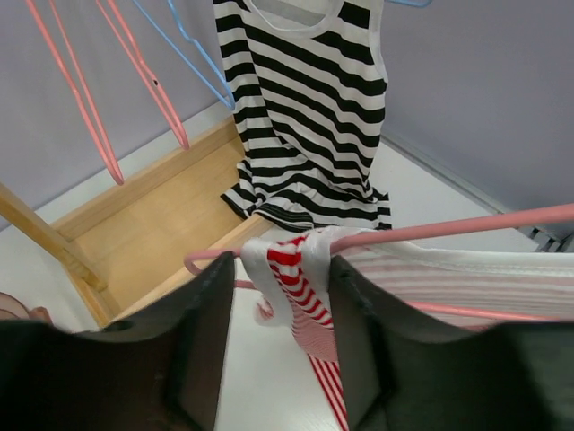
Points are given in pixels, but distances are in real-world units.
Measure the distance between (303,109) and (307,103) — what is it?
0.65 inches

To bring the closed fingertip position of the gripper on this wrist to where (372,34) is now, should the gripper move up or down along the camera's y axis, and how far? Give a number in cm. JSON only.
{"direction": "up", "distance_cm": 22.5}

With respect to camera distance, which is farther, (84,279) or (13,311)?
(84,279)

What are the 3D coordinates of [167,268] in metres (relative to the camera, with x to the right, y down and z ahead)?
(-0.205, 0.083, 0.590)

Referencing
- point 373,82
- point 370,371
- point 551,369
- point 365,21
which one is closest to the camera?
point 551,369

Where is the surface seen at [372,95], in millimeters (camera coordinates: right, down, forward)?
(107, -156, 440)

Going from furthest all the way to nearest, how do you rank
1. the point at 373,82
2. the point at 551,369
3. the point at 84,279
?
the point at 84,279, the point at 373,82, the point at 551,369

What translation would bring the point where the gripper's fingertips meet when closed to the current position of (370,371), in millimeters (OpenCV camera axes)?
(21, 15, -70)

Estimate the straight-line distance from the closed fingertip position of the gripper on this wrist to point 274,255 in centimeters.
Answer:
0.7

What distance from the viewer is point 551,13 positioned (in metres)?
0.470

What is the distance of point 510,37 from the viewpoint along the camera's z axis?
1.704 feet

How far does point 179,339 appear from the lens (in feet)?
0.237

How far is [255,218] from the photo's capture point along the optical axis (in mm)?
587

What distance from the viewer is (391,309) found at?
3.45 inches

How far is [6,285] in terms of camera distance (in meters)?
0.581

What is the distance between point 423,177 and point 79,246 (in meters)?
0.660

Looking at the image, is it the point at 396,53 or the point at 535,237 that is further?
the point at 396,53

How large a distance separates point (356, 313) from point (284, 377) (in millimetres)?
452

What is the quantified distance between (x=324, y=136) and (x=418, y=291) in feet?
1.396

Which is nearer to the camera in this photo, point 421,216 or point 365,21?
point 365,21

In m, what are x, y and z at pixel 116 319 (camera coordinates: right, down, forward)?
(-0.244, 0.142, 0.492)

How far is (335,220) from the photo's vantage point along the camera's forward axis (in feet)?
2.099

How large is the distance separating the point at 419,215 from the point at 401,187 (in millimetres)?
69

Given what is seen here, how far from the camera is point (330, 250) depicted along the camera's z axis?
149 millimetres

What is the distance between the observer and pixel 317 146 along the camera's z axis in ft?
1.918

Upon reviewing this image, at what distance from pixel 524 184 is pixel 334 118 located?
1.323ft

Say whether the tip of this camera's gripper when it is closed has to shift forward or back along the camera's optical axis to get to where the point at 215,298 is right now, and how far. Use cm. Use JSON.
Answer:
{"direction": "back", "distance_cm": 4.2}
